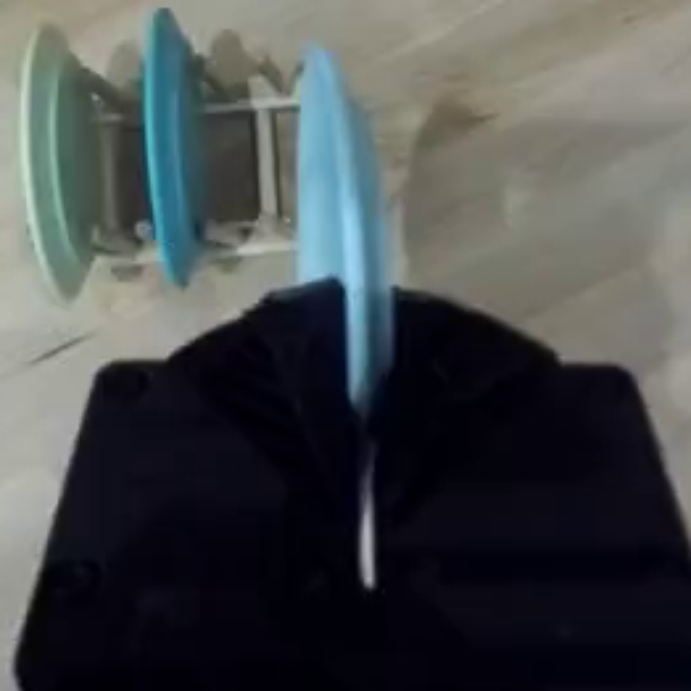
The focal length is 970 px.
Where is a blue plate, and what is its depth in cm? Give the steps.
Position in the image: (167, 146)
Edge pixels: (174, 17), (174, 280)
Size in the image = 280 - 17 = 263 px
Physical size ≈ 10.2 cm
Depth = focal length × physical size / size in the image = 970 × 10.2 / 263 = 37.6 cm
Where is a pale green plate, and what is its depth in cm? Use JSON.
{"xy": [54, 159], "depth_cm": 35.9}
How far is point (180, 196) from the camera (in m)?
0.355
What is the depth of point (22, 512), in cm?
46.0
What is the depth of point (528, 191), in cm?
44.7
